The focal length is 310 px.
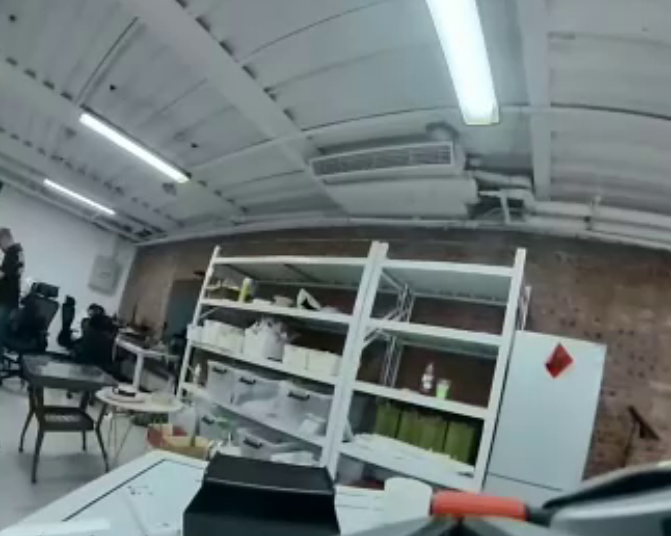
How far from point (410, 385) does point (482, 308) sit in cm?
86.2

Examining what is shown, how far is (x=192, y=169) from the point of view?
3.764 metres

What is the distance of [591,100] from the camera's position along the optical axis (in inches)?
58.66

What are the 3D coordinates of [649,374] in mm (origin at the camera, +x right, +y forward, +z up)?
(2139, 1368, -624)

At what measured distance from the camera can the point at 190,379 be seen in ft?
11.155

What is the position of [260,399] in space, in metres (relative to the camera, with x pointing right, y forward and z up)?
(-0.624, 2.380, -0.979)

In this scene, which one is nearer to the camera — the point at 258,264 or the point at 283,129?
the point at 283,129

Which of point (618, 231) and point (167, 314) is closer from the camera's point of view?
point (618, 231)

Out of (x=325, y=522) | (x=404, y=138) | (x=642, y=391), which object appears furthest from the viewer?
(x=404, y=138)

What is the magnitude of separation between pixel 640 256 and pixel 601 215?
577 millimetres

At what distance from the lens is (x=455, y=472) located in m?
1.438

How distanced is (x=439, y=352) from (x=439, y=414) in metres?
0.581

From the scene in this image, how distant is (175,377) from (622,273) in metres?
5.042

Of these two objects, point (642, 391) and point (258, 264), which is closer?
point (642, 391)

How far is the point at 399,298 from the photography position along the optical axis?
2644mm

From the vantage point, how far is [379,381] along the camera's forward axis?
246.3cm

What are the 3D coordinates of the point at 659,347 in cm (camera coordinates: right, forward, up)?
(224.7, 139.8, -42.4)

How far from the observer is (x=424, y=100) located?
2.135m

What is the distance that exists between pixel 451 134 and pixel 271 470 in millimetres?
1873

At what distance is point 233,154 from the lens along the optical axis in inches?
124.90

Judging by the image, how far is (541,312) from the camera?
202.4 centimetres

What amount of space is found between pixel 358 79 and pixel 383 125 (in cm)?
43.7

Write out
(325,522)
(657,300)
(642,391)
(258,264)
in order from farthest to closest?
(258,264)
(657,300)
(642,391)
(325,522)
